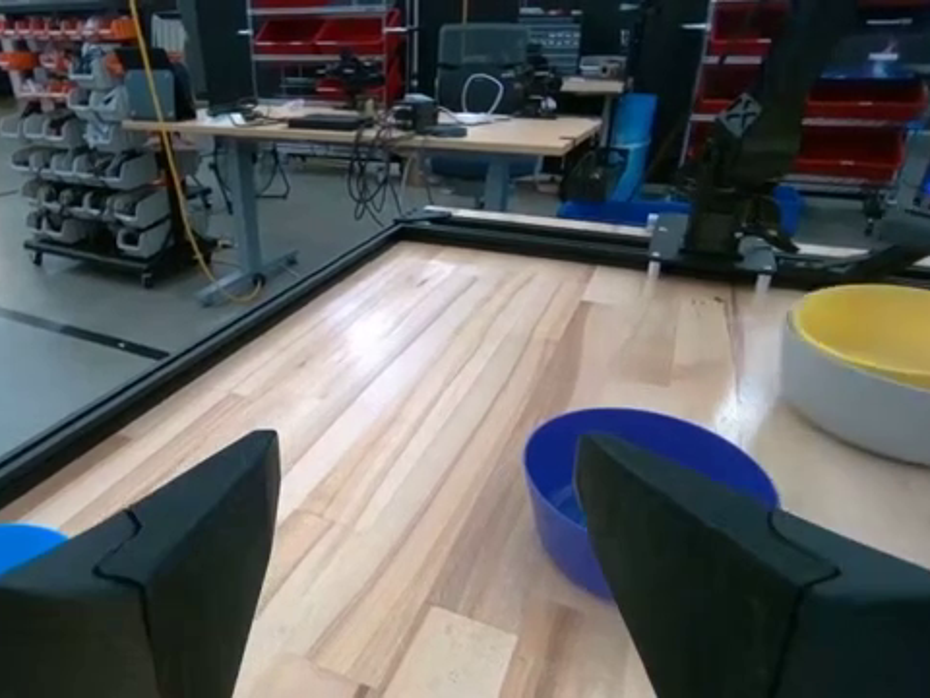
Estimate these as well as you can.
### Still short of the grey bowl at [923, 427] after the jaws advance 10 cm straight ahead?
yes

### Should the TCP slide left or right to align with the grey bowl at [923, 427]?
right

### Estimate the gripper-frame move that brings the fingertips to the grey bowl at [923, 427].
right: 31.2 cm / down: 11.0 cm / forward: 23.4 cm

